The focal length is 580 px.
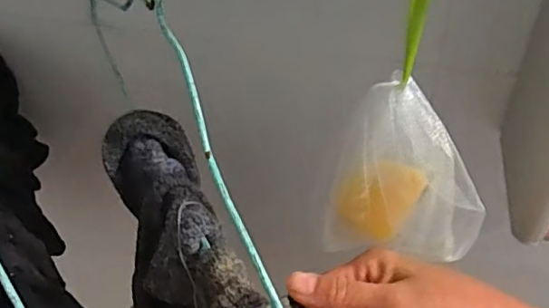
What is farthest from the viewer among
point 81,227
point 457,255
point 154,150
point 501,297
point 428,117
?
point 81,227

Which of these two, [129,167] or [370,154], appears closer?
[370,154]

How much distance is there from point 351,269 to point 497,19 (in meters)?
0.223

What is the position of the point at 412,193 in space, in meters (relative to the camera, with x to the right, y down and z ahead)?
(0.077, 0.022, 0.322)

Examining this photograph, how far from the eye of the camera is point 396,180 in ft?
1.025

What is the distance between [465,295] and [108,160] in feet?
0.832

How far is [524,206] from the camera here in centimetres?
37.5

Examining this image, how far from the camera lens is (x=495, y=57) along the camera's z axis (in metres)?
0.426

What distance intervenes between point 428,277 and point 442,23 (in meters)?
0.211

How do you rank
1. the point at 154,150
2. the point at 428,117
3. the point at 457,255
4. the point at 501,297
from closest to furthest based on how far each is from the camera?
the point at 501,297 < the point at 428,117 < the point at 457,255 < the point at 154,150

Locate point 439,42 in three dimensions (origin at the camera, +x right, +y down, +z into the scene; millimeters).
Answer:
(121, -82, 424)

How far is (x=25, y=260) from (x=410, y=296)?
0.218 m

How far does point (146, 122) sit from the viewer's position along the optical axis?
0.399 metres

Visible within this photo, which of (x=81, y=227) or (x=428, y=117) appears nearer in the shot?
(x=428, y=117)

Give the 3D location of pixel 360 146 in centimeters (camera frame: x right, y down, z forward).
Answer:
(4.6, -0.4, 30.9)

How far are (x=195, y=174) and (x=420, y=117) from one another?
0.593 ft

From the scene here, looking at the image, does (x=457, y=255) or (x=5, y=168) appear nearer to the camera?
(x=457, y=255)

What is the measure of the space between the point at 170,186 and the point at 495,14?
25.6cm

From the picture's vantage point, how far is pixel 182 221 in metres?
0.352

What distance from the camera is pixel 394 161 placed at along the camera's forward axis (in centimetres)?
30.7

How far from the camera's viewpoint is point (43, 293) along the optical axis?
1.068ft

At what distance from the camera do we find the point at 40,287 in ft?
1.073

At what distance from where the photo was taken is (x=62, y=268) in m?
0.646
